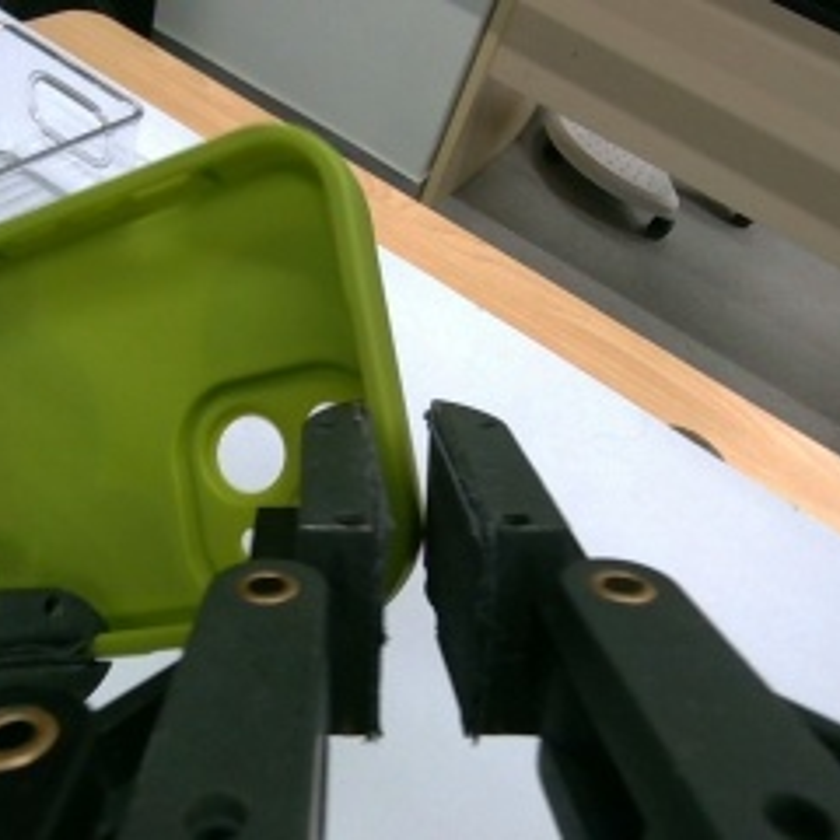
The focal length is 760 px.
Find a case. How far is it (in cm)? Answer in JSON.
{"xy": [29, 404], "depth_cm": 14.2}
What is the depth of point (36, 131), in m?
0.442
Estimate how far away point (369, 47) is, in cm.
146.1
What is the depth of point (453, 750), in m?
0.271
